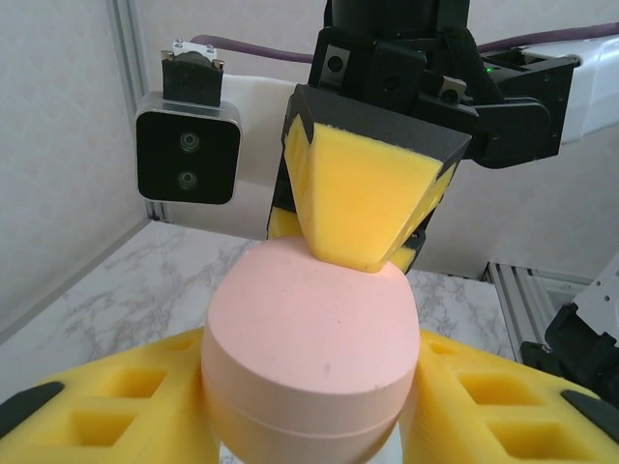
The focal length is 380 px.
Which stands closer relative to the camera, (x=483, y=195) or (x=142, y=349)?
(x=142, y=349)

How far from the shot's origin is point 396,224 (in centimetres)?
8.7

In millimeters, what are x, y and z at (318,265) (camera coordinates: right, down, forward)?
(2, 7, 80)

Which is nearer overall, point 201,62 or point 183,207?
point 201,62

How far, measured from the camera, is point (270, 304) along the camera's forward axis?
6.5cm

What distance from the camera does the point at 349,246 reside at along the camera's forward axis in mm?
85

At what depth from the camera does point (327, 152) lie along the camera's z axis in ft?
0.30

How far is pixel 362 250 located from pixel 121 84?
2.537 feet

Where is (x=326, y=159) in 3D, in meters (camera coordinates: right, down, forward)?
(0.005, -0.018, 0.092)

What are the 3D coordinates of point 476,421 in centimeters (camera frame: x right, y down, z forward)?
(2.3, 2.6, 5.1)

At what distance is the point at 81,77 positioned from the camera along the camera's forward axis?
0.61m

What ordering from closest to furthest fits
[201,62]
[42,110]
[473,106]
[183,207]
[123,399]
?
[123,399]
[201,62]
[473,106]
[42,110]
[183,207]

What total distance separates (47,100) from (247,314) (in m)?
0.66

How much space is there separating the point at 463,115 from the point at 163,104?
4.55 inches

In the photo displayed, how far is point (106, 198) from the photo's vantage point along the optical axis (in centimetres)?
72.3

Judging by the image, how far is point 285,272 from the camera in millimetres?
74

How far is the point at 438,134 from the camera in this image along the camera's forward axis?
0.11 metres

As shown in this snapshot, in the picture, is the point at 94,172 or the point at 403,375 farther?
the point at 94,172

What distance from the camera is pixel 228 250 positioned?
2.414ft

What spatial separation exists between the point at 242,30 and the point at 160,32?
16.0 cm

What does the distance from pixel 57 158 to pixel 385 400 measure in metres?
0.69

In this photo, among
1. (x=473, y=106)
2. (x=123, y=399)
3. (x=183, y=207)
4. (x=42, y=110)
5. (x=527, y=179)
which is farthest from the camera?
(x=183, y=207)

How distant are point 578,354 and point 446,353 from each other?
446 mm
